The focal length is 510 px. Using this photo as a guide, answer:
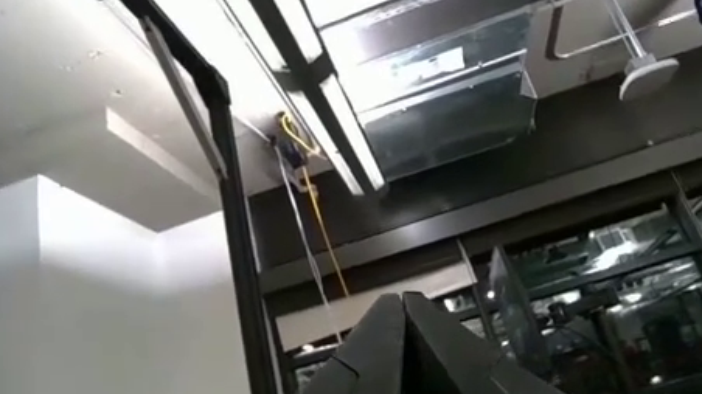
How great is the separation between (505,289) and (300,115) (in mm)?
1219

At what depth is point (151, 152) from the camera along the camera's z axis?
11.278 ft

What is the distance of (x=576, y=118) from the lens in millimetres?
3787

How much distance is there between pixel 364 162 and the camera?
2692 millimetres

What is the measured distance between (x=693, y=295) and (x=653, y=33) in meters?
1.861

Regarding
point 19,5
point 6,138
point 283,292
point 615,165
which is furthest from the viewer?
point 283,292

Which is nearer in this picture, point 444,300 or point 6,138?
point 6,138

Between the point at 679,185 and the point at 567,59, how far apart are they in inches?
46.16

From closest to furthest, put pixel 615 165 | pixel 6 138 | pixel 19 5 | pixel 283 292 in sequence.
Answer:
pixel 19 5 < pixel 6 138 < pixel 615 165 < pixel 283 292

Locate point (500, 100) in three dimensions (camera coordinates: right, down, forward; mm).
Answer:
(916, -588, 3112)

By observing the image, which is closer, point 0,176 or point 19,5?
point 19,5

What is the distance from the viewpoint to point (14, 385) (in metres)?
2.770

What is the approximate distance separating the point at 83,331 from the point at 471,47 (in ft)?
9.475

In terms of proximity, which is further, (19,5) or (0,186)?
(0,186)

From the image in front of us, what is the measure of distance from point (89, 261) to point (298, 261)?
1526mm

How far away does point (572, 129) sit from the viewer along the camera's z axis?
12.378 ft

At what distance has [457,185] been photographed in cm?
389.5

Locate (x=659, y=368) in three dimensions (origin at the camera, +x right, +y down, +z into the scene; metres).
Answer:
(2.160, 1.203, 3.419)

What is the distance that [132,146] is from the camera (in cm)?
330.5

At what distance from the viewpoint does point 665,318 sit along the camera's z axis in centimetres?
353.1

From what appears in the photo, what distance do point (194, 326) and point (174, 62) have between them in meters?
3.235

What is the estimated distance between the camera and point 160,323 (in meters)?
3.625

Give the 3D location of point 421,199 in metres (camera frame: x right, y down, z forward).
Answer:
(0.551, 0.024, 3.943)
